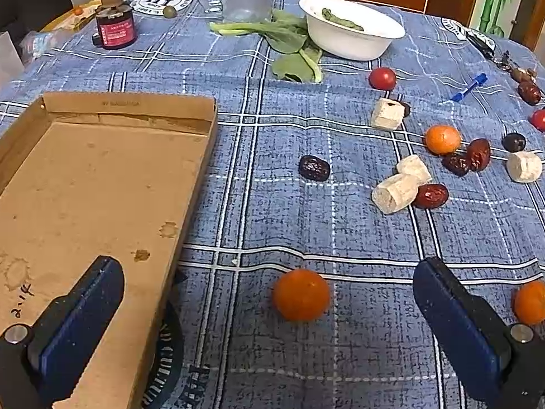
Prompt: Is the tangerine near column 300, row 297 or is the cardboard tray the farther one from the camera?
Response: cardboard tray

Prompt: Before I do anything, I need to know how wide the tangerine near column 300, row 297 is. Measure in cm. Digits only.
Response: 3.3

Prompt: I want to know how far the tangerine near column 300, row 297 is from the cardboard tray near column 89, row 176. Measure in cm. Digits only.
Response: 20.7

